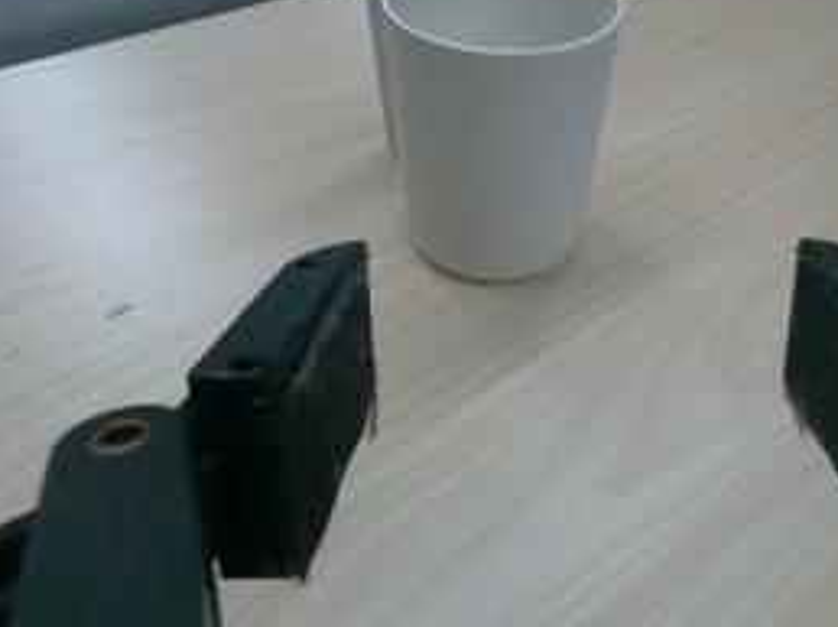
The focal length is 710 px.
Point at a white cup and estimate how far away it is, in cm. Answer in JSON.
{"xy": [498, 30], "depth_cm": 25.9}
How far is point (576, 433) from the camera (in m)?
0.22
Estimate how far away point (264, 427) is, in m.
0.07
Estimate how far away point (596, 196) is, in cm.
30.0
